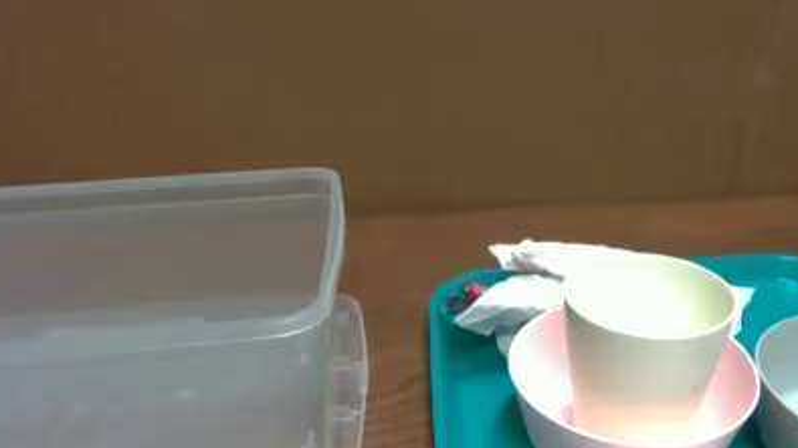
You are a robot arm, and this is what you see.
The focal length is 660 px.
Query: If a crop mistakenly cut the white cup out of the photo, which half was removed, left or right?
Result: Right.
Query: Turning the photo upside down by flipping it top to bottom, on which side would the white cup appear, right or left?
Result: Right.
